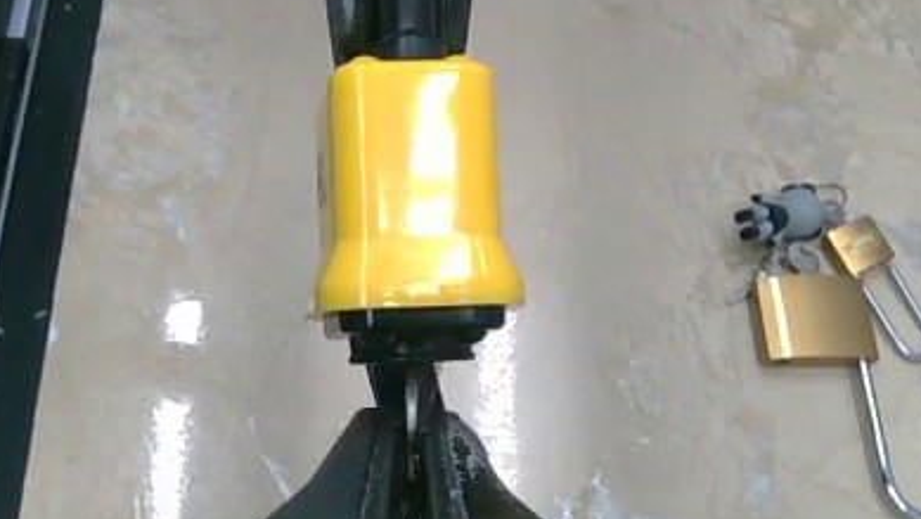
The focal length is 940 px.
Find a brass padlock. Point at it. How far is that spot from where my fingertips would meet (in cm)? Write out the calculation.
Where the fingertips would meet: pixel (412, 430), depth ≈ 14.9 cm
Brass padlock: pixel (810, 316), depth ≈ 46.4 cm
Forward = object depth - fingertip depth = 46.4 - 14.9 = 31.5 cm
Right of the fingertips ≈ 19.6 cm
Down from the fingertips ≈ -1.9 cm
Total distance = sqrt(forward^2 + right^2 + down^2) = sqrt(31.5^2 + 19.6^2 + (-1.9)^2) = 37.1 cm
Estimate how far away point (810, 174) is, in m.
0.515
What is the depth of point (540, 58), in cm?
54.1
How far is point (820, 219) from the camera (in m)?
0.481
